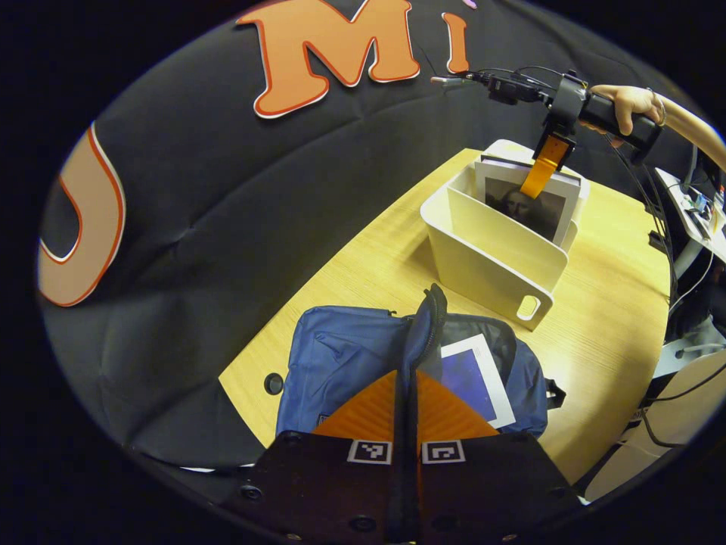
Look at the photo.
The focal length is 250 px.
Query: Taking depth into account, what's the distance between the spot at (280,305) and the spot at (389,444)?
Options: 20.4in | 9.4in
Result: 20.4in
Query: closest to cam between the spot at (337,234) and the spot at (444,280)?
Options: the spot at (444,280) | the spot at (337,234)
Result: the spot at (444,280)
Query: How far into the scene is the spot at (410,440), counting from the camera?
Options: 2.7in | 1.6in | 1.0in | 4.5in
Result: 2.7in
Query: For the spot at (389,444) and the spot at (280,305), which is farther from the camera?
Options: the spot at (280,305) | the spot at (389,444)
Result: the spot at (280,305)
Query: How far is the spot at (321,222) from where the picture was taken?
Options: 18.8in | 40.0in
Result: 18.8in
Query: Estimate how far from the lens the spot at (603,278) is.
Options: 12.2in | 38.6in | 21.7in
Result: 12.2in
